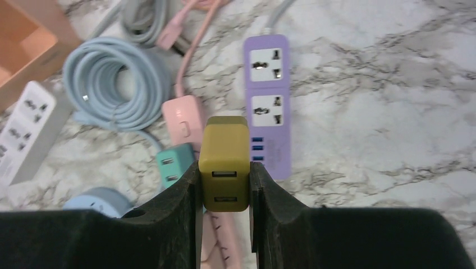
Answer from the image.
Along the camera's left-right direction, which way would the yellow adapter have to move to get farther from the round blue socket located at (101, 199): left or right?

right

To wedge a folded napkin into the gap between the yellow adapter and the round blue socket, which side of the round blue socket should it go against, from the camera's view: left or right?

right

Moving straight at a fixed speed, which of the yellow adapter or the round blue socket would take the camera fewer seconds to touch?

the yellow adapter

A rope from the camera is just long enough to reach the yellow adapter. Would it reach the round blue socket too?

no

